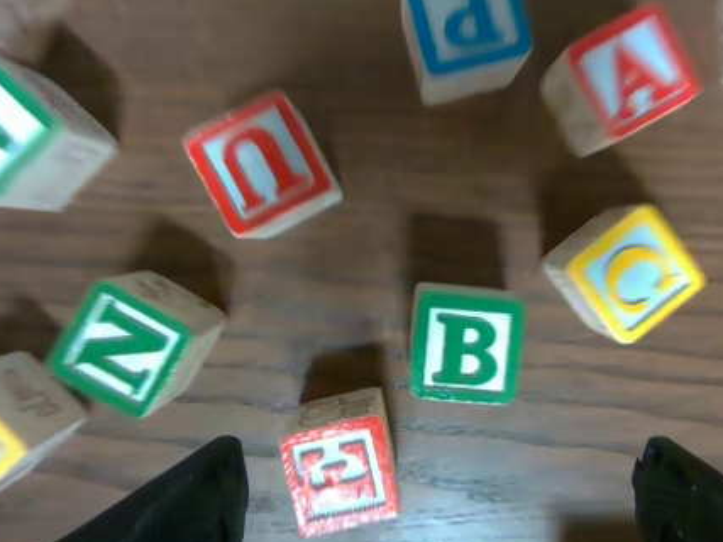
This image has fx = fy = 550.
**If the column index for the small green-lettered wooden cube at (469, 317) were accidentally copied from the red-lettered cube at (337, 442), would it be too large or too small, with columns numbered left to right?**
Too small

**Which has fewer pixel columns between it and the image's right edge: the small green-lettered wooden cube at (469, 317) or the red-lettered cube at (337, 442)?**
The small green-lettered wooden cube

